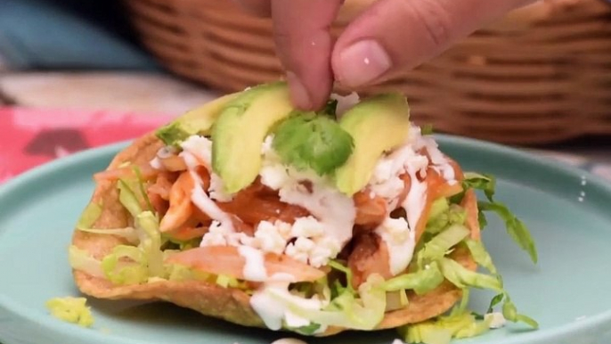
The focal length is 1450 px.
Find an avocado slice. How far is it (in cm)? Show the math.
Location: (247, 133)
Edges: (225, 191), (272, 83)
Size in the image = √((272 − 225)² + (191 − 83)²) = 118 px
True size ≈ 3.7 cm
Depth = focal length × true size ÷ size in the image = 1450 × 3.7 ÷ 118 = 45.5 cm
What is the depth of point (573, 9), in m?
0.586
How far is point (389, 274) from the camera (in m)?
0.452
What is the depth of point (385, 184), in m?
0.455
